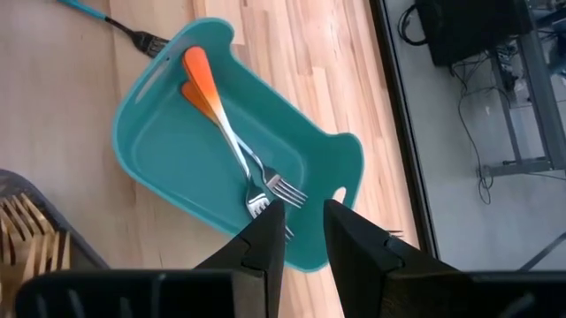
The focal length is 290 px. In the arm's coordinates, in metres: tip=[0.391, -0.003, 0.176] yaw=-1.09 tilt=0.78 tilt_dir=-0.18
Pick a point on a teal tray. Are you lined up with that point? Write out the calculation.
Teal tray: pixel (145, 145)
Spot straight below the gripper: (188, 219)
Offset right in the picture ≈ -0.043 m
Offset up in the picture ≈ 0.062 m
Picture right, in the arm's axes = (cos(yaw), sin(yaw)) = (cos(-1.09), sin(-1.09)) = (0.462, -0.887)
Picture up, in the arm's axes = (-sin(yaw), cos(yaw)) = (0.887, 0.462)
Move = offset right × picture right + offset up × picture up = -0.043 × (0.462, -0.887) + 0.062 × (0.887, 0.462) = (0.035, 0.067) m
New position = tip + move = (0.391, -0.003) + (0.035, 0.067) = (0.426, 0.064) m
Distance to move = √(0.035² + 0.067²) = 0.076 m
Lined up (within 0.02 m)? 0.076 ≥ 0.02, so no
